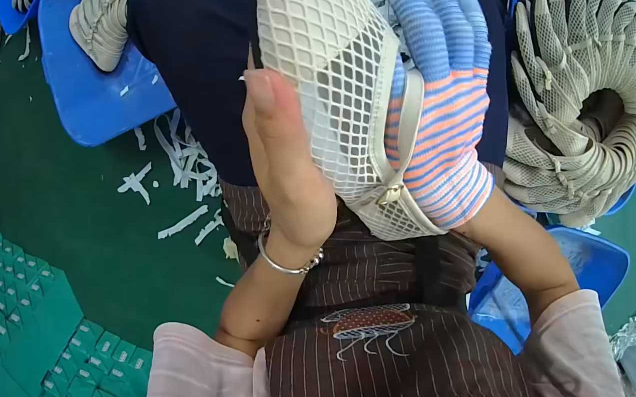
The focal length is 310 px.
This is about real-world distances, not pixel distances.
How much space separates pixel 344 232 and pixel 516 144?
13.94 inches

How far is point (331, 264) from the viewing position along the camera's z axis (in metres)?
0.334

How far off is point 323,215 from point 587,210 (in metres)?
0.621

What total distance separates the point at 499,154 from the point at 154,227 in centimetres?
93.4

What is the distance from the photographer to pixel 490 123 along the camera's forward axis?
0.373 meters

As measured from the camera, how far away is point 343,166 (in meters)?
0.144

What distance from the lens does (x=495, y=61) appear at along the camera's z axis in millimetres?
372

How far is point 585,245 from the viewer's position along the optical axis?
763mm

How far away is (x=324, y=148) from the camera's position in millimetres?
132

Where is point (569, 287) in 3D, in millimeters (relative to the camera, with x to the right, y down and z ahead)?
(268, 92, 236)

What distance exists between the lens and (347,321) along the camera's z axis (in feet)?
0.845

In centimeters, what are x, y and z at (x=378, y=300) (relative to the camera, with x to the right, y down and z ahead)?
(6.2, 10.6, 30.3)

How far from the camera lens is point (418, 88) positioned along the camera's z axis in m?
0.137

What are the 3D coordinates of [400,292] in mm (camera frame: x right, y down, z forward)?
(86, 99, 305)

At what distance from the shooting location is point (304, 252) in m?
0.177
